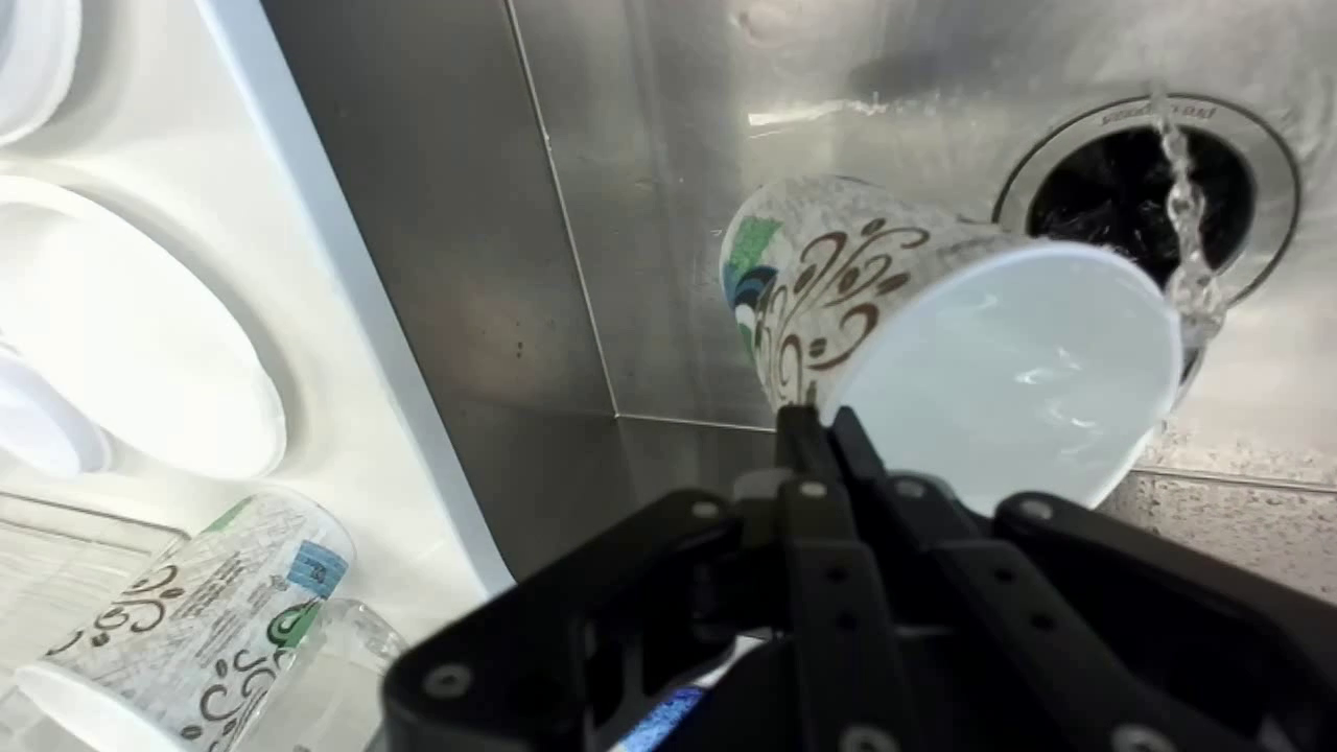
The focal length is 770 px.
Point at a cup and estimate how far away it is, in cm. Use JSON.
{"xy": [155, 680], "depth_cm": 29.4}
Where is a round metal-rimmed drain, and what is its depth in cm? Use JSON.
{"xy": [1088, 181], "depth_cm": 33.5}
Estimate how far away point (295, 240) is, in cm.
26.3
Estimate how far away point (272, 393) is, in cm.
30.6
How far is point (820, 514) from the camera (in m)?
0.120
